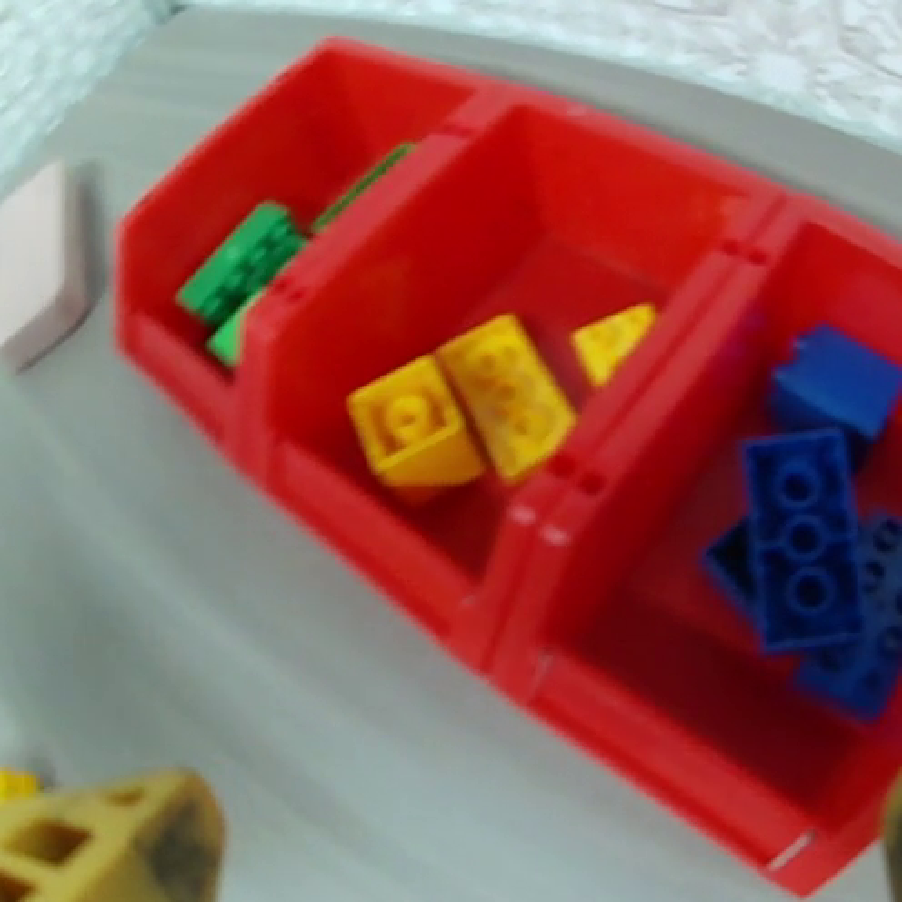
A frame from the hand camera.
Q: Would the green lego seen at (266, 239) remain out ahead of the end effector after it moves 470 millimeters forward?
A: no
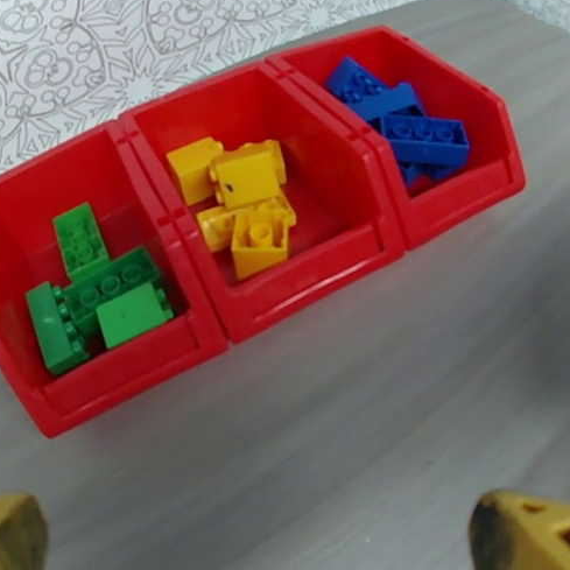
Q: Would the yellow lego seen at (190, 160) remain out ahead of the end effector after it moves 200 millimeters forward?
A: yes
